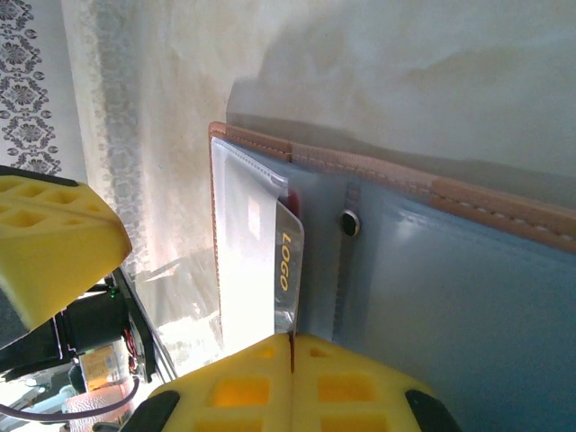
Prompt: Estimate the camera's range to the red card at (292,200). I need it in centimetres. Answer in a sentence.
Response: Along the camera's viewing axis, the red card at (292,200) is 9.3 centimetres out.

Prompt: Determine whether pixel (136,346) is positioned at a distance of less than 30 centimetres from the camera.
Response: No.

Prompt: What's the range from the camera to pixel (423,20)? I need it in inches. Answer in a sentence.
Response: In this image, the depth of pixel (423,20) is roughly 2.6 inches.

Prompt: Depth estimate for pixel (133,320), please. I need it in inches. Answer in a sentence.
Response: The camera is separated from pixel (133,320) by 15.0 inches.

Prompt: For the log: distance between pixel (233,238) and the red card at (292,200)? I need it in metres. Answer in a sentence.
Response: The distance separating pixel (233,238) and the red card at (292,200) is roughly 0.047 metres.

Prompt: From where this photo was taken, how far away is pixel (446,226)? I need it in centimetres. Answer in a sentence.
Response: In this image, the depth of pixel (446,226) is roughly 6.9 centimetres.

